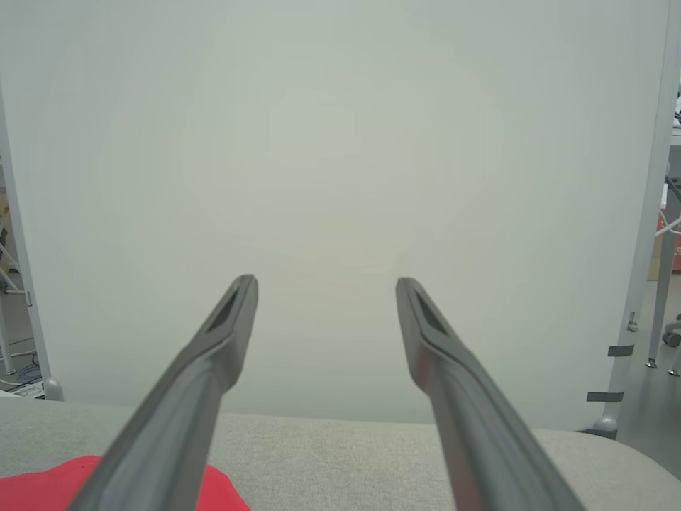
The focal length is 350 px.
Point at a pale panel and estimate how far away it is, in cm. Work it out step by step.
Position in the image: (323, 178)
Edges: (20, 215), (655, 215)
Size in pixels = 655 − 20 = 635 px
Real size ≈ 120.4 cm
Distance = focal length × real size / size in pixels = 350 × 120.4 / 635 = 66.4 cm
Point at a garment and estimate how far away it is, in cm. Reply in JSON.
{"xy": [26, 490], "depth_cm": 32.7}
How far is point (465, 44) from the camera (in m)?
0.557
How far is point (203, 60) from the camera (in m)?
0.612
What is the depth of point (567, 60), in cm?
53.9
